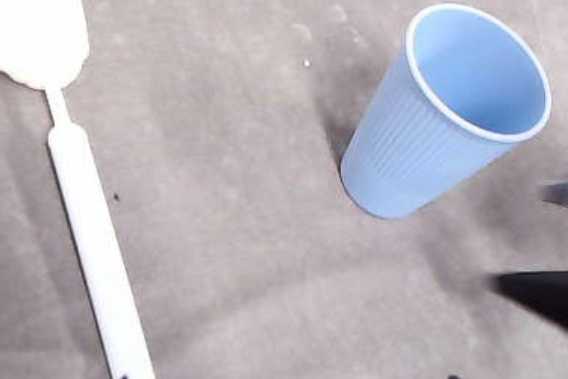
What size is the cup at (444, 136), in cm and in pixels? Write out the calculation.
Real size ~ 11.5 cm
Edges: (405, 214), (502, 25)
Apparent size = sqrt((502 - 405)**2 + (214 - 25)**2) = 212 px
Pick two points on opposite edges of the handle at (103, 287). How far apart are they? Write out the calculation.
Real size ~ 1.9 cm
Edges: (87, 292), (127, 281)
Apparent size = sqrt((127 - 87)**2 + (292 - 281)**2) = 41 px
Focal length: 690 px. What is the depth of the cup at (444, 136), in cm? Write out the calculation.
Depth = focal length * real size / apparent size = 690 * 11.5 / 212 = 37.4 cm
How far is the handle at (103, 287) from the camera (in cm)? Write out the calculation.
Depth = focal length * real size / apparent size = 690 * 1.9 / 41 = 32.0 cm
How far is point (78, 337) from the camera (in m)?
0.328
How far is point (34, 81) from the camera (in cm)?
36.7
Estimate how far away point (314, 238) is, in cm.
40.1
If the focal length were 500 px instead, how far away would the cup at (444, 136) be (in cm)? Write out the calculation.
Depth = focal length * real size / apparent size = 500 * 11.5 / 212 = 27.1 cm
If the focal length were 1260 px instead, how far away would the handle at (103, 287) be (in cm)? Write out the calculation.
Depth = focal length * real size / apparent size = 1260 * 1.9 / 41 = 58.4 cm
